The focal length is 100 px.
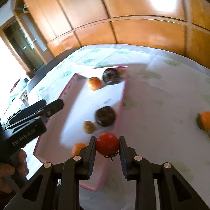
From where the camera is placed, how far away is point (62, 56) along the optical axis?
0.69m

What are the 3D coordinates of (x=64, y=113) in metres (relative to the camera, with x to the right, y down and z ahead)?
(-0.115, 0.023, 0.264)

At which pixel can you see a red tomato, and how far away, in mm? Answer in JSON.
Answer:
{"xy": [107, 144], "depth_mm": 100}

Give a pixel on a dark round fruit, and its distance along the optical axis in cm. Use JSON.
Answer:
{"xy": [110, 75], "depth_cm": 24.9}

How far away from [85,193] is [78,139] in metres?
0.12

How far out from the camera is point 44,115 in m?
0.12

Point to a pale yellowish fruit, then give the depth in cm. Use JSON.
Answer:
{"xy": [88, 126], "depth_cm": 18.8}

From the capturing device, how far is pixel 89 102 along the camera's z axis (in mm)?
260

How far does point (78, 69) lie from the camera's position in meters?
0.41

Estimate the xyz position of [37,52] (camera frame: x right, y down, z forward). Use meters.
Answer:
(-1.358, -1.087, 1.449)

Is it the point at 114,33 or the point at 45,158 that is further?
the point at 114,33

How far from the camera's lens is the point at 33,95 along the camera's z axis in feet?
1.45

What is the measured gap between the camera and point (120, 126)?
0.640 feet

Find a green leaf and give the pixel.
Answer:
(199, 122)

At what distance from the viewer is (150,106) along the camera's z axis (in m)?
0.20

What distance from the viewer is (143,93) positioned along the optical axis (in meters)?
0.23

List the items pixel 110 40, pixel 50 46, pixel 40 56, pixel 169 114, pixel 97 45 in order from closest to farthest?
pixel 169 114 → pixel 110 40 → pixel 97 45 → pixel 50 46 → pixel 40 56

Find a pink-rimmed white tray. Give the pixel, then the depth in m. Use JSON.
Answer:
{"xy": [88, 103], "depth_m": 0.259}

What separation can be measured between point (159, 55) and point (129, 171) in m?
0.40

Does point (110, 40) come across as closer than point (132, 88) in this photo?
No

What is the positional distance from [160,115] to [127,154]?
144mm

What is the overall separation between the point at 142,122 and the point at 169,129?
5.8cm
